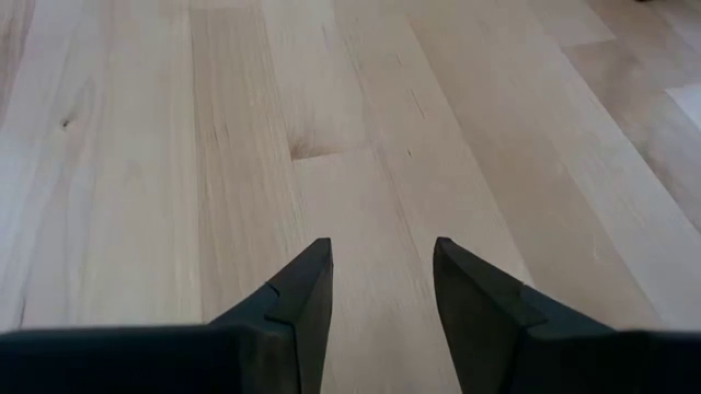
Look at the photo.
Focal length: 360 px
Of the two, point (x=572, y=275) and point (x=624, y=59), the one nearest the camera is point (x=572, y=275).
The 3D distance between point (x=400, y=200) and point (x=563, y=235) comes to 8 centimeters.
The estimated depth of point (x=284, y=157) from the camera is 18 centimeters.
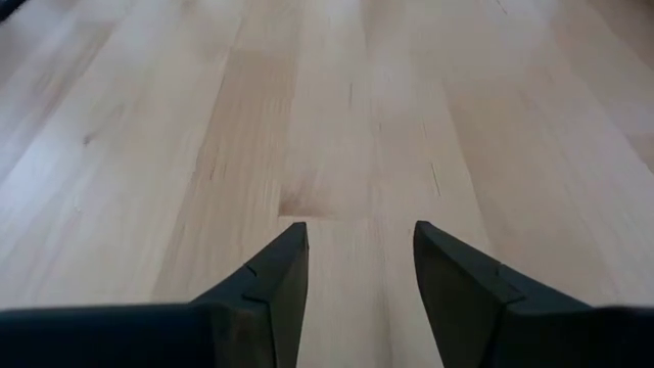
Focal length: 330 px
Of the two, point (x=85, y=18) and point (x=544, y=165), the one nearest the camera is point (x=544, y=165).
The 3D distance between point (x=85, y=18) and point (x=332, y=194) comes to 25 centimeters.
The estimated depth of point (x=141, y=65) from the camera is 22 centimeters.
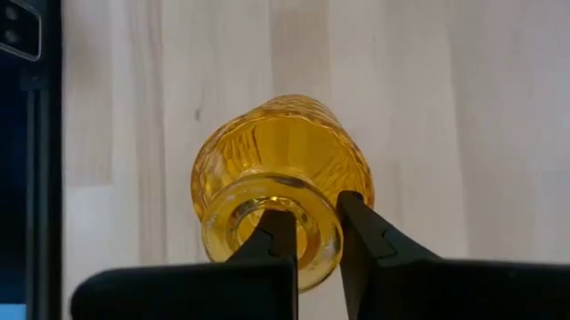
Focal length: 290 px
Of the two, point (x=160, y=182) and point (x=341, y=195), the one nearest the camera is point (x=341, y=195).
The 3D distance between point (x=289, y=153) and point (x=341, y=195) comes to 2 centimeters.
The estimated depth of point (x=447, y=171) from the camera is 22 centimeters.
